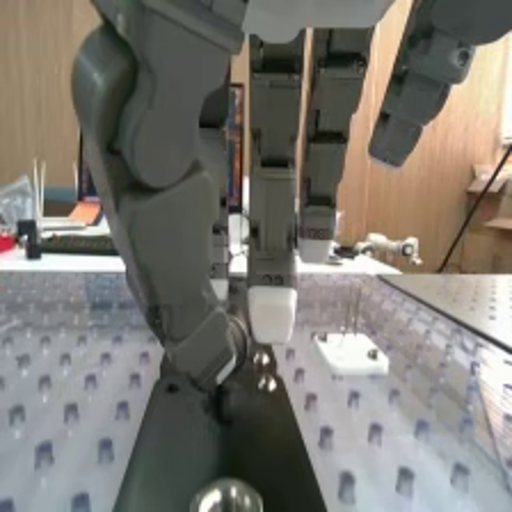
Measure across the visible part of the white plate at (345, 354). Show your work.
Physical span ≈ 4.0 cm
Opposite edges: (321, 354), (382, 354)
Span in the image = 382 - 321 = 61 px
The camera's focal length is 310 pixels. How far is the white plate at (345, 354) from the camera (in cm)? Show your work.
Depth = focal length * physical span / span in the image = 310 * 4.0 / 61 = 20.3 cm
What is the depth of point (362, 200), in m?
2.669
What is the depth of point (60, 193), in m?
2.347
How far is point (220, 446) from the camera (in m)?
0.120
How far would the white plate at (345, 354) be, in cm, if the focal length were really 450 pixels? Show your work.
Depth = focal length * physical span / span in the image = 450 * 4.0 / 61 = 29.5 cm
